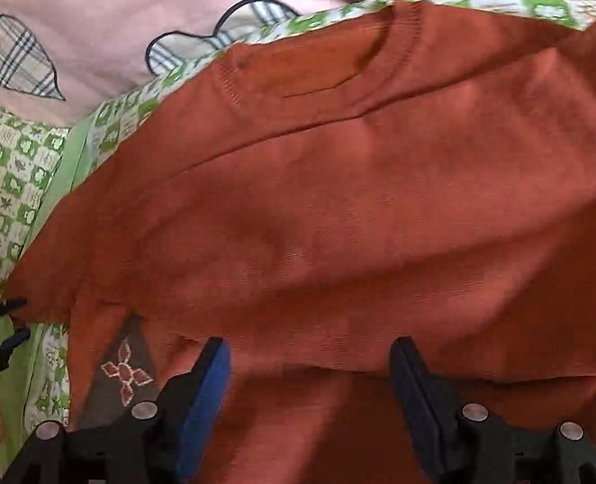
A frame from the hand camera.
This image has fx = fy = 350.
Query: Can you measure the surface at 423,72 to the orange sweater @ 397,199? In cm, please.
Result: 9.8
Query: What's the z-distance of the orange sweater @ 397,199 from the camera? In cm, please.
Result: 18.3
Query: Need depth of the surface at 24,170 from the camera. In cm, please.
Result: 46.4
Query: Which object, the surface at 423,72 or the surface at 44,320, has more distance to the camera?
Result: surface at 44,320
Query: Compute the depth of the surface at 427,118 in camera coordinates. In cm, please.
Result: 18.9
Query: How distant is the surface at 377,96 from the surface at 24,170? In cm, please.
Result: 59.0
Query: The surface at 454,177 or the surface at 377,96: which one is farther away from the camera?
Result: surface at 377,96
